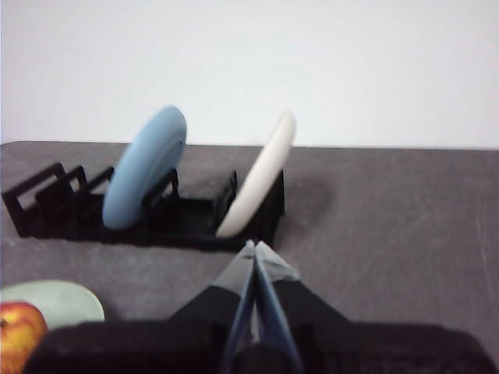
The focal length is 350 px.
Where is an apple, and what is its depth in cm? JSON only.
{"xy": [23, 325], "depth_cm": 30.9}
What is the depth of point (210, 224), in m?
0.527
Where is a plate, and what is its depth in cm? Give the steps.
Location: (154, 152)
Opposite edges: (104, 224), (182, 114)
Apparent span = √((182 - 104)² + (224 - 114)²) = 135 px
Real span ≈ 18.1 cm
Depth = focal length × real span / apparent span = 350 × 18.1 / 135 = 46.9 cm
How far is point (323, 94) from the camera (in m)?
0.756
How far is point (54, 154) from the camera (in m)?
0.869
